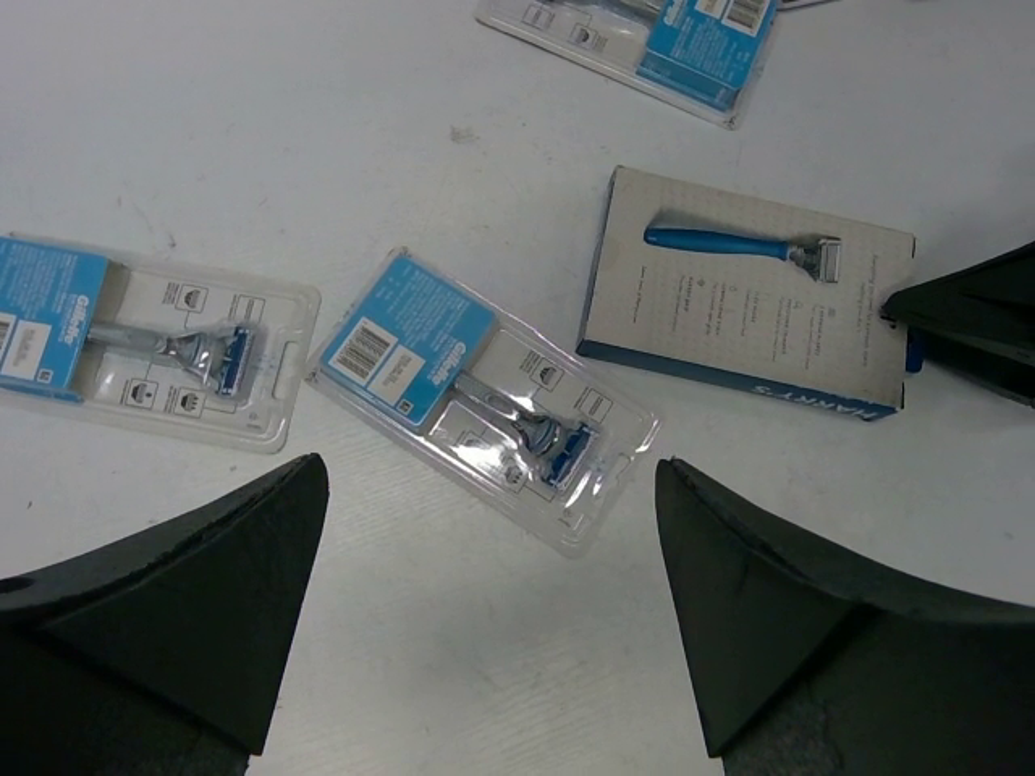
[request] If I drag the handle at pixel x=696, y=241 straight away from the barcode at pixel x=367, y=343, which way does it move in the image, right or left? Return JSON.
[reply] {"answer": "right"}
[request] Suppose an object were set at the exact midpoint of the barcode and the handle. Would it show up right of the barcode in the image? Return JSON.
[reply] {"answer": "yes"}
